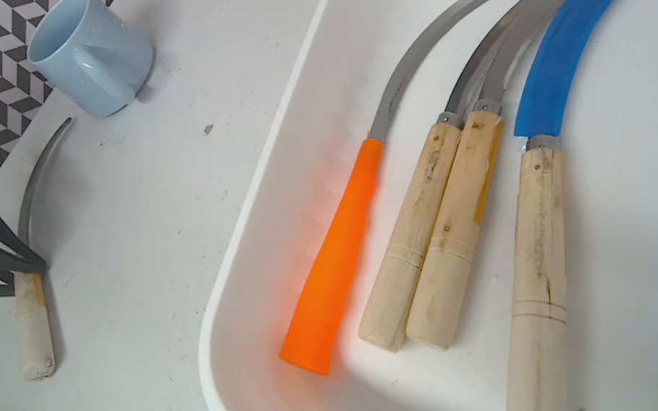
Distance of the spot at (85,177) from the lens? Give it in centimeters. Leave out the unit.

46.3

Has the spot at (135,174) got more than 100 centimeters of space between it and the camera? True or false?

False

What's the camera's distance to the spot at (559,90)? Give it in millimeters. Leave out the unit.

284

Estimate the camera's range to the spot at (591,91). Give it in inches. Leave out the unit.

11.2

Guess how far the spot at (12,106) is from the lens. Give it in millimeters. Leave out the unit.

599

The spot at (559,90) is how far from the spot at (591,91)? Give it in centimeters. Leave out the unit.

1.7

